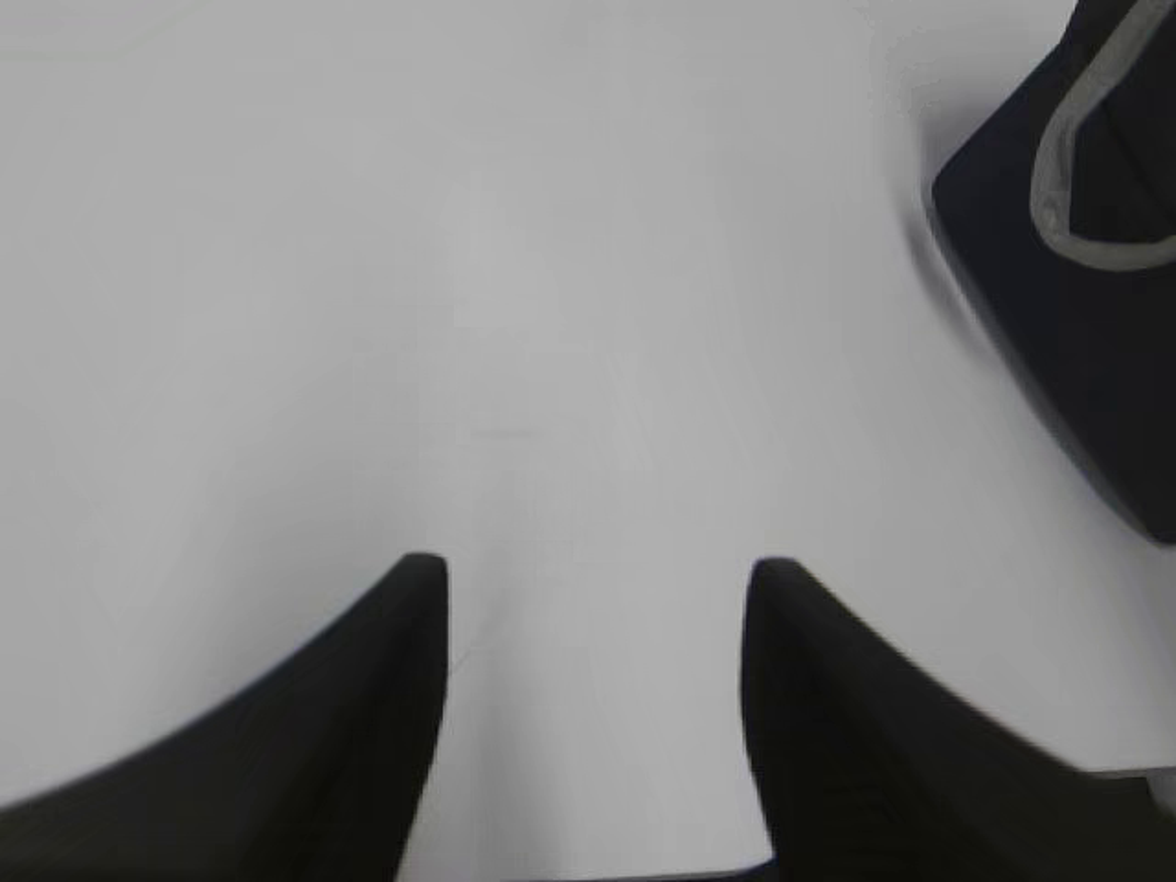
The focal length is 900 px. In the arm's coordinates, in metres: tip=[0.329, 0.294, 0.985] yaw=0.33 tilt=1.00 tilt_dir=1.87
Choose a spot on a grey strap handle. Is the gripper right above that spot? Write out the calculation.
Grey strap handle: at (1051, 192)
Spot straight below the gripper: (567, 874)
Offset right in the image ≈ 0.182 m
Offset up in the image ≈ 0.241 m
Image right, in the arm's axes = (cos(yaw), sin(yaw)) = (cos(0.33), sin(0.33)) = (0.946, 0.324)
Image up, in the arm's axes = (-sin(yaw), cos(yaw)) = (-0.324, 0.946)
Move = offset right × image right + offset up × image up = 0.182 × (0.946, 0.324) + 0.241 × (-0.324, 0.946) = (0.094, 0.287) m
Target = tip + move = (0.329, 0.294) + (0.094, 0.287) = (0.423, 0.581) m
Length of the move = √(0.094² + 0.287²) = 0.302 m
Lined up (within 0.02 m)? 0.302 ≥ 0.02, so no
